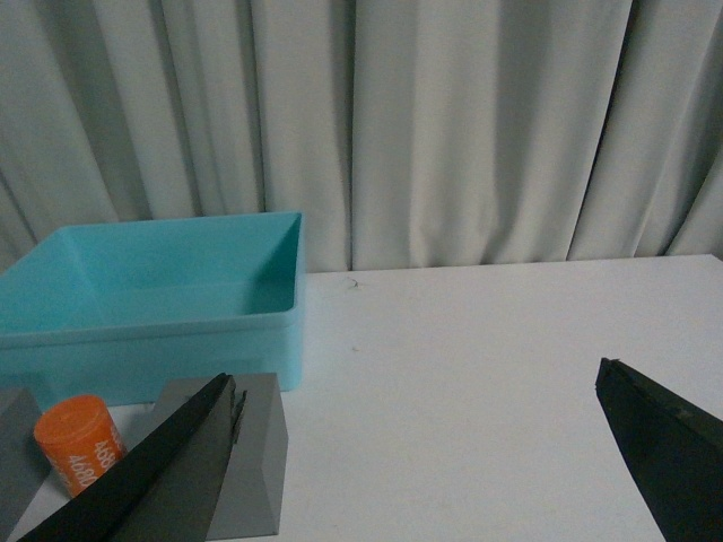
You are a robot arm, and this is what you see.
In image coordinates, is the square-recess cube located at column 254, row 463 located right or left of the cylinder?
right
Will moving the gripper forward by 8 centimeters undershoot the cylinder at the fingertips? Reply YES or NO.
YES
